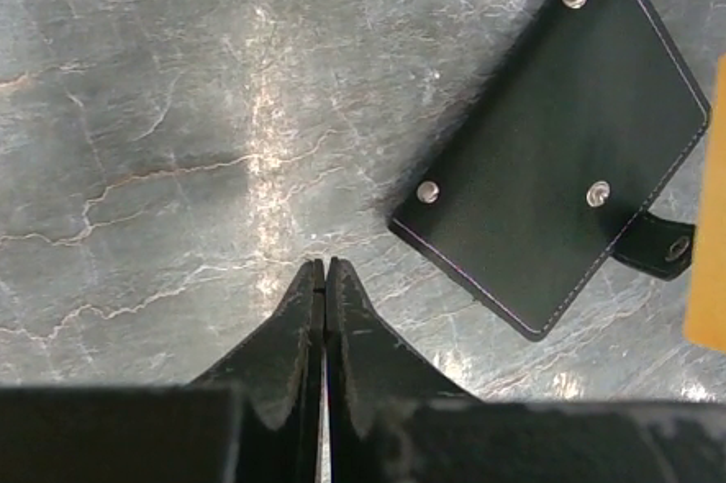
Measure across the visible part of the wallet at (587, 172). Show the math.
Physical size ≈ 10.4 cm
Edges: (488, 308), (677, 51)
Size in the image = √((677 - 488)² + (308 - 51)²) = 319 px
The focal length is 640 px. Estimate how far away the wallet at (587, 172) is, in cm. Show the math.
Distance from the camera = focal length · physical size / size in the image = 640 · 10.4 / 319 = 20.9 cm
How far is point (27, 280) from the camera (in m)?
0.17
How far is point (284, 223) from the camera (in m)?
0.19
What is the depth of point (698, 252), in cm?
17.8
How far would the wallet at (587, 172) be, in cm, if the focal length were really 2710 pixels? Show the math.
Distance from the camera = focal length · physical size / size in the image = 2710 · 10.4 / 319 = 88.4 cm
